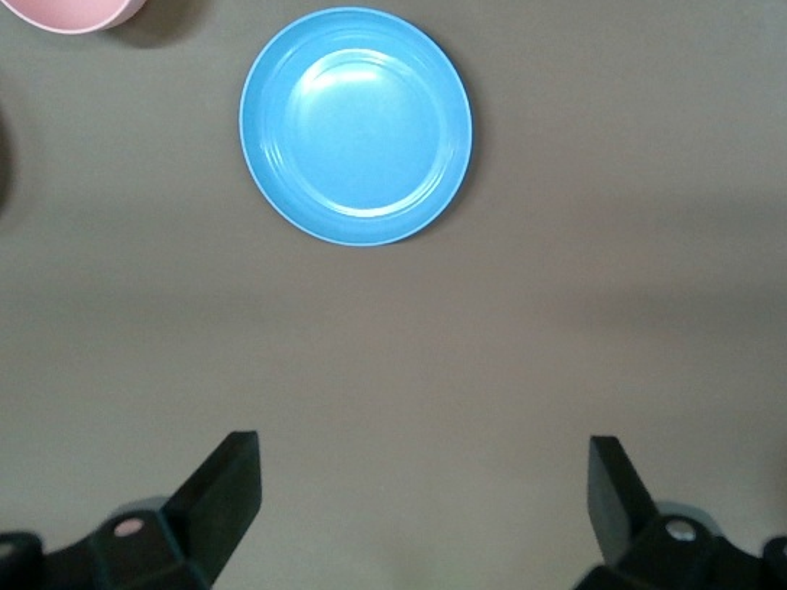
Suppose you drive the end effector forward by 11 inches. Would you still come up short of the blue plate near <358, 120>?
Yes.
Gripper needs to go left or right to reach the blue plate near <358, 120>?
Left.
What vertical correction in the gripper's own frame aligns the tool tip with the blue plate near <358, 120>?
Up: 5.1 inches.
